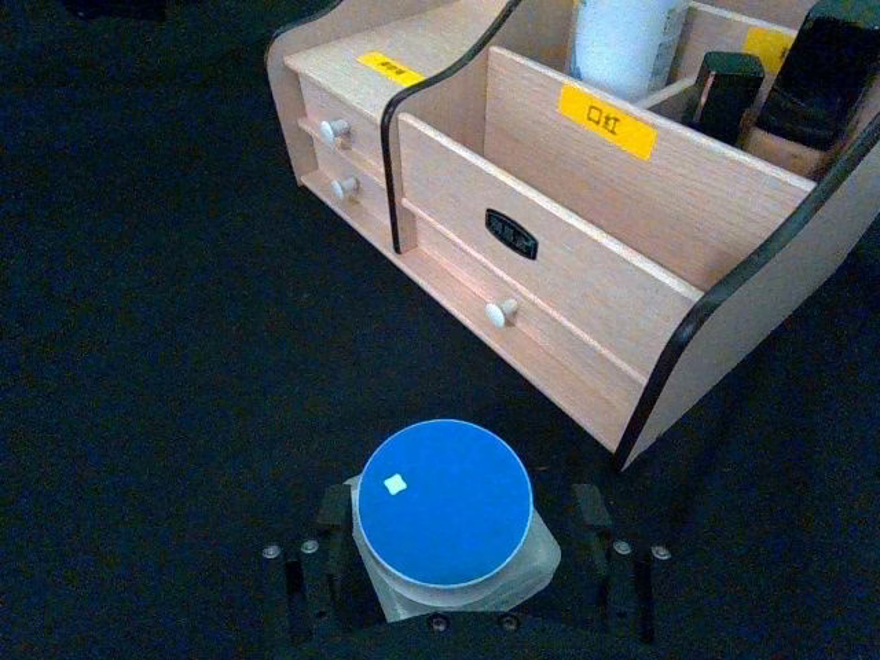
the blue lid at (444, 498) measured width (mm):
52
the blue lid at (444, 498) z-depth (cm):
17
